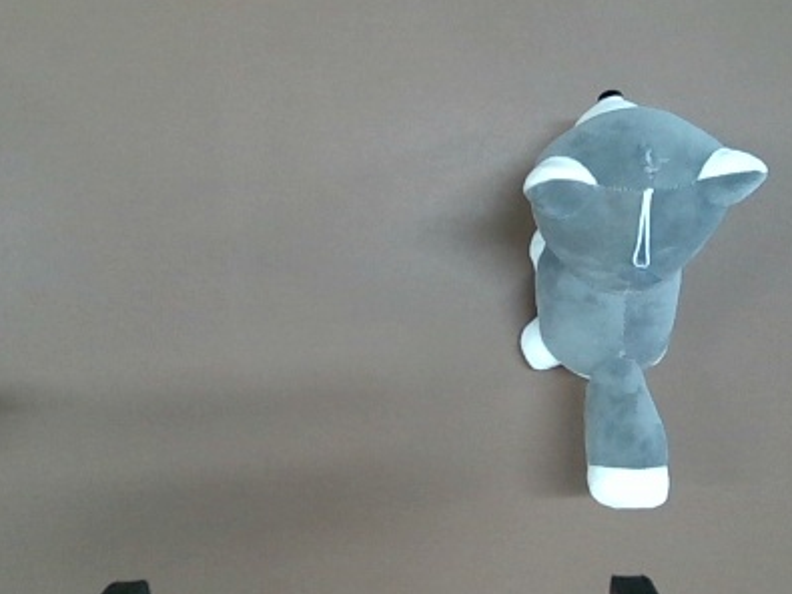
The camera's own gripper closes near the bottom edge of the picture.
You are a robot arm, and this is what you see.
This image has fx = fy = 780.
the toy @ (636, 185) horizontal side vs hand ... right
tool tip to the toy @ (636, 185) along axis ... 29.4 centimetres
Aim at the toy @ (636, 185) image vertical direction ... up
